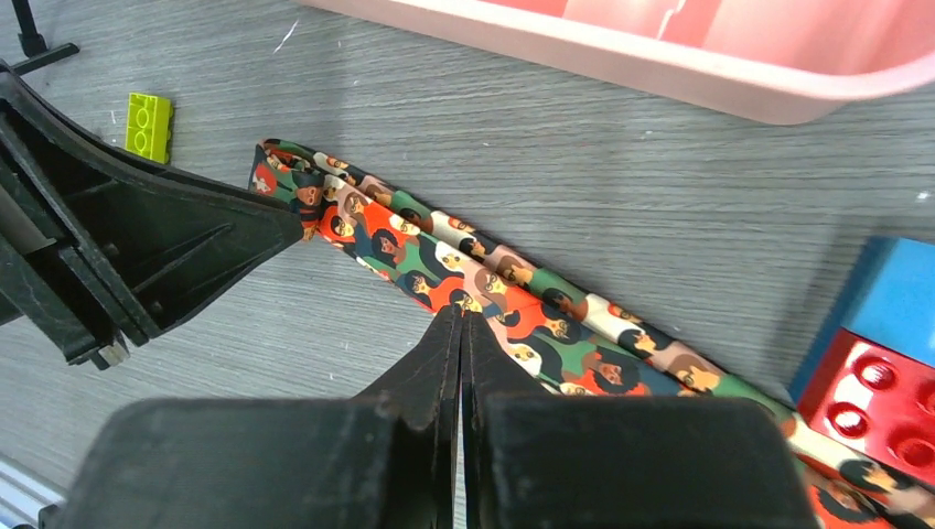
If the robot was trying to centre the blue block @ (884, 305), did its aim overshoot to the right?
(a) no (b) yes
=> (a) no
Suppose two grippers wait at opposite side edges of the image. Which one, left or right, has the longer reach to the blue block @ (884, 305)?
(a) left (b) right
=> (a) left
